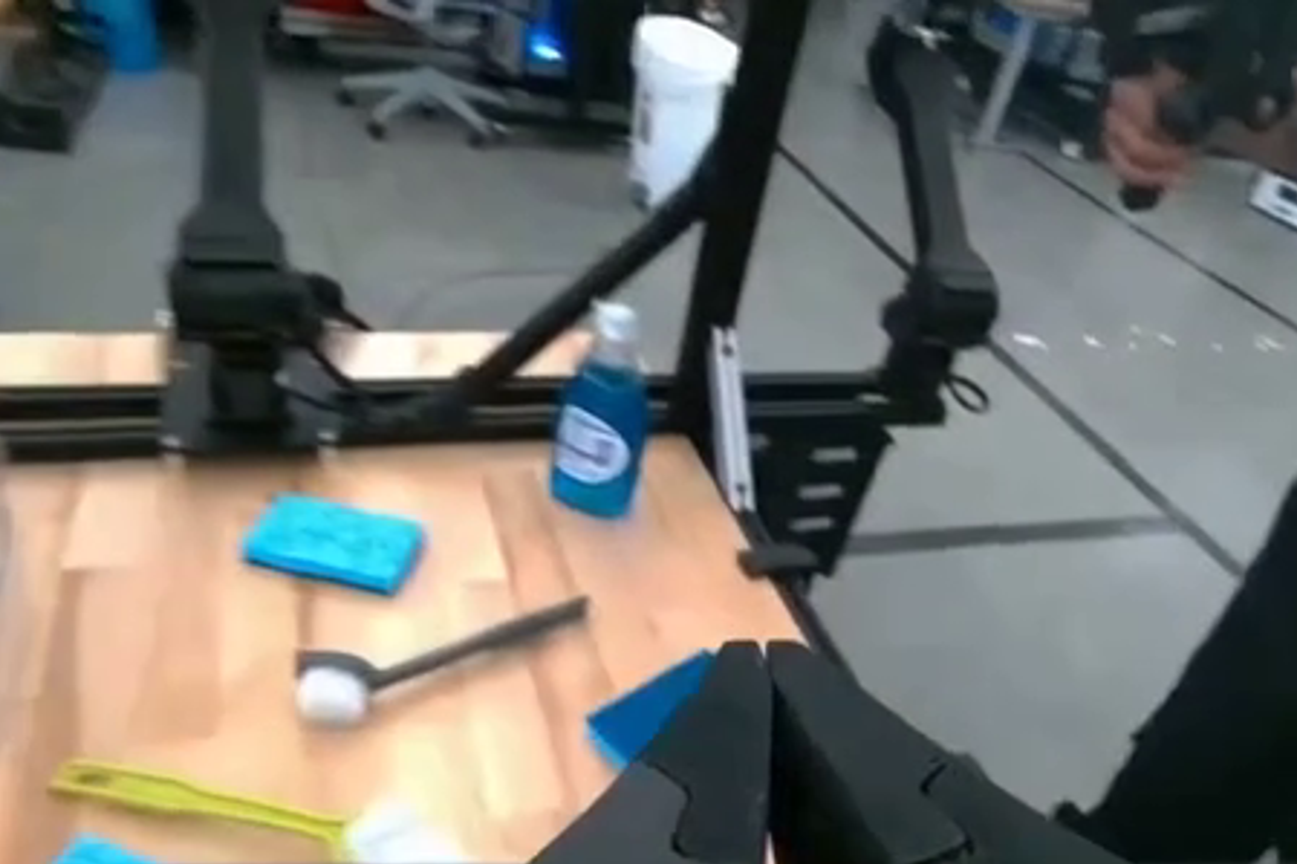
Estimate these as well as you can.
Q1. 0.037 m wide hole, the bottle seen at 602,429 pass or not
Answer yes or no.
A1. No

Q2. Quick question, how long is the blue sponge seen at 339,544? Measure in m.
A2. Around 0.112 m

